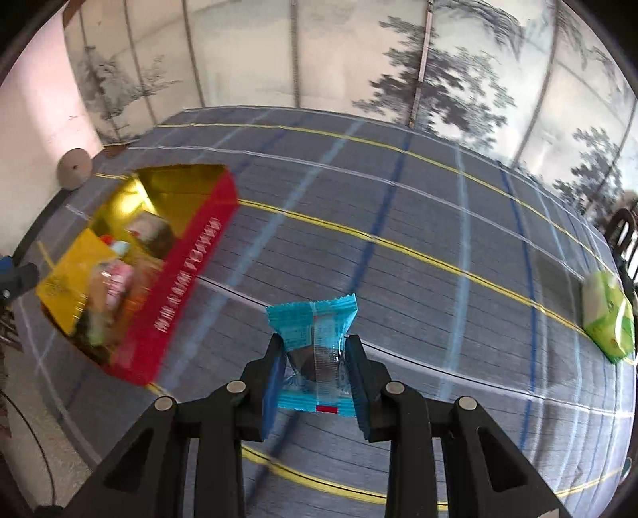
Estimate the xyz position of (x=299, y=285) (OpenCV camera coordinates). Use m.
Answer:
(-0.013, 0.008, 0.211)

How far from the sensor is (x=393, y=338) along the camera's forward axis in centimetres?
18.4

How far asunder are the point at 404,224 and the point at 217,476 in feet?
0.874

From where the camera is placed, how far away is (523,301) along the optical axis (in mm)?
197

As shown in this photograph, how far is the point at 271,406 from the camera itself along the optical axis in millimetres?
75

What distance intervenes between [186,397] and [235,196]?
211 mm

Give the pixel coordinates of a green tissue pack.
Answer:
[607, 319]

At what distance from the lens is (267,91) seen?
0.832 meters

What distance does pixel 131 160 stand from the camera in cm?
37.9

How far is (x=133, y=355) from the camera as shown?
0.136m

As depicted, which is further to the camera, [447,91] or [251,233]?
[447,91]

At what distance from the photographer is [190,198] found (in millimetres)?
279

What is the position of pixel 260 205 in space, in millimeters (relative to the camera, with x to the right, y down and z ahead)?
(-61, -81, 269)

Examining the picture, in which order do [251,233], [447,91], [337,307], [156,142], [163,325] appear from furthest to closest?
[447,91] > [156,142] > [251,233] > [163,325] > [337,307]

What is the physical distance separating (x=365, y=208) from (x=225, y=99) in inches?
43.07

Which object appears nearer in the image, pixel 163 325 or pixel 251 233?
pixel 163 325

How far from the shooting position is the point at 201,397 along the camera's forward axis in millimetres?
156

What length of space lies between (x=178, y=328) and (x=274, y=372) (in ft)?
0.483
